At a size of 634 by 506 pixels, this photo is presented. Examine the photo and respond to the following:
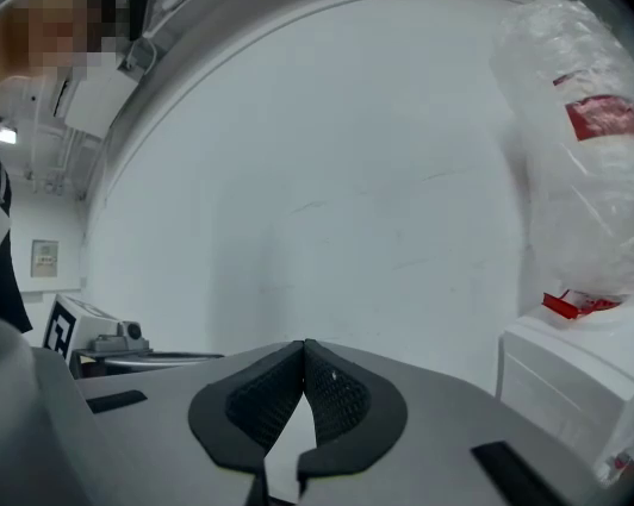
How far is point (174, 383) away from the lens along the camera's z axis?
4.4 cm

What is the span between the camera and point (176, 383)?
0.044 meters

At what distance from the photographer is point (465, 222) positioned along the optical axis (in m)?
0.281

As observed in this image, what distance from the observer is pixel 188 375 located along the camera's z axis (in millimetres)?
52

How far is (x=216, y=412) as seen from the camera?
0.125 feet
